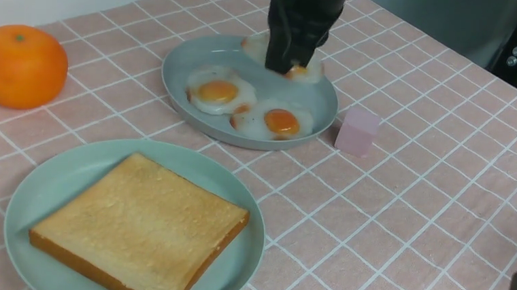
(1) Turning the photo upside down by spinning it 180 degrees, on which side would the toast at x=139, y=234 appear, right or left?
(a) right
(b) left
Solution: (a)
(2) To get rid of the toast with a single half-width crop, which side should I cut away, right or left?
(a) right
(b) left
Solution: (b)
